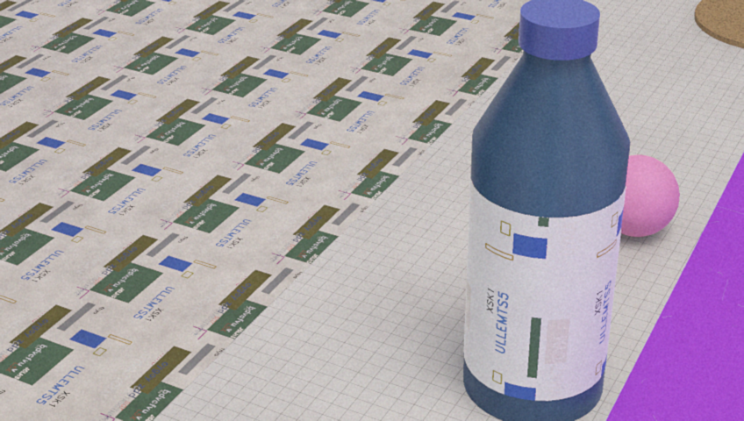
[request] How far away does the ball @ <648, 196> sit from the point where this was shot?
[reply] about 654 mm
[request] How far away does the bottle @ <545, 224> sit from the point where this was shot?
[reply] about 501 mm
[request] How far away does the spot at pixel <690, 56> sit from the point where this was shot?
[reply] about 868 mm
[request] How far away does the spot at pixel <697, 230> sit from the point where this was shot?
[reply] about 687 mm
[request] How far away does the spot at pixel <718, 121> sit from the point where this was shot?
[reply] about 790 mm
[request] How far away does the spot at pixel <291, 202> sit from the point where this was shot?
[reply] about 2443 mm
